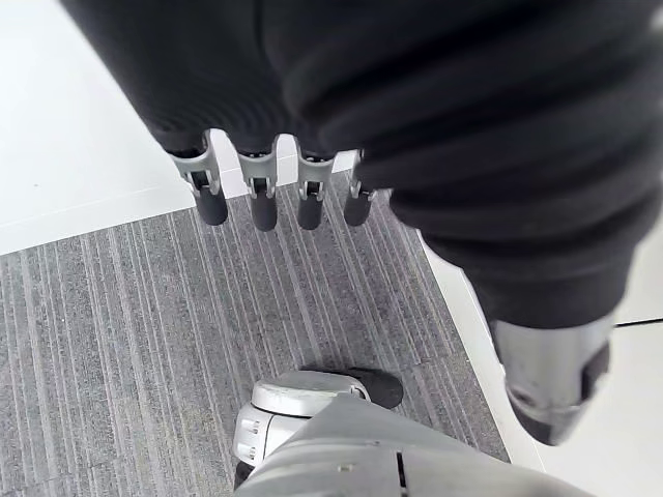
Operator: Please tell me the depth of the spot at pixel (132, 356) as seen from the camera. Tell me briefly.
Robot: Measured from the camera, the spot at pixel (132, 356) is 21.7 inches away.
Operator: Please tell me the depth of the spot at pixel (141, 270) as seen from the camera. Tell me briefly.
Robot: Measured from the camera, the spot at pixel (141, 270) is 23.3 inches away.
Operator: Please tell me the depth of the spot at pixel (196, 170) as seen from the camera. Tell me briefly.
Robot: Measured from the camera, the spot at pixel (196, 170) is 5.3 inches away.
